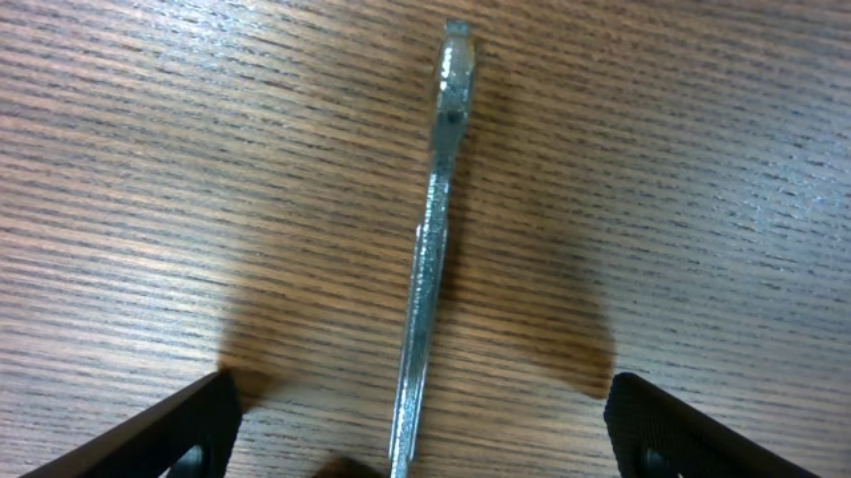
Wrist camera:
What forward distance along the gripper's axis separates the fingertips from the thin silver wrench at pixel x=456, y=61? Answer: 8 mm.
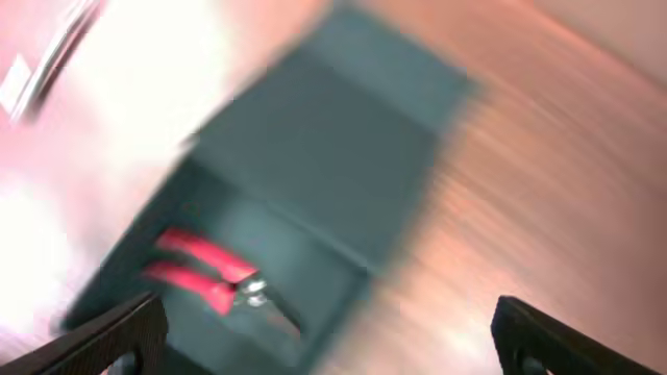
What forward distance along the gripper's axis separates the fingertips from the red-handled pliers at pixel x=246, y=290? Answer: 189 mm.
